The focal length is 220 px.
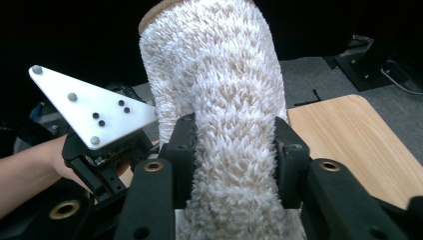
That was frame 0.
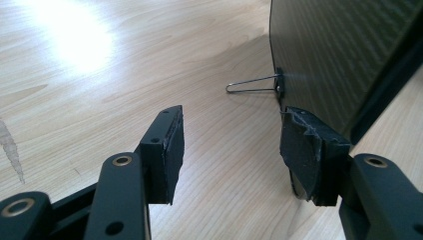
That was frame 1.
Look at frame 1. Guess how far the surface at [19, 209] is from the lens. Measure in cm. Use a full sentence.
The photo places the surface at [19, 209] at a depth of 5.5 centimeters.
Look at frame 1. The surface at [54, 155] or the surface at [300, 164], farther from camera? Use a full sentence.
As for the surface at [54, 155] and the surface at [300, 164], the farther away is the surface at [54, 155].
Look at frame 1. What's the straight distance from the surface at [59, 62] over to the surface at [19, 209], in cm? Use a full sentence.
The distance from the surface at [59, 62] to the surface at [19, 209] is 25.8 centimeters.
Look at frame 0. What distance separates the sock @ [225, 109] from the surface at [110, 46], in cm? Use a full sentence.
From the sock @ [225, 109] to the surface at [110, 46] it is 110.6 centimeters.
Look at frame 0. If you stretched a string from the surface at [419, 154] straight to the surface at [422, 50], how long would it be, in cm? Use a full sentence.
The segment joining the surface at [419, 154] and the surface at [422, 50] has a length of 53.3 centimeters.
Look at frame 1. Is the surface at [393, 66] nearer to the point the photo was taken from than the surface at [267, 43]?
Yes.
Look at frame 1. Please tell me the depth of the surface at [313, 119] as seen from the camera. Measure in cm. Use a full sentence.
The distance between the lens and the surface at [313, 119] is 9.1 centimeters.
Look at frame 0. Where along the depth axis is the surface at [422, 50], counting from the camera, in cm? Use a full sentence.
The photo places the surface at [422, 50] at a depth of 110.3 centimeters.
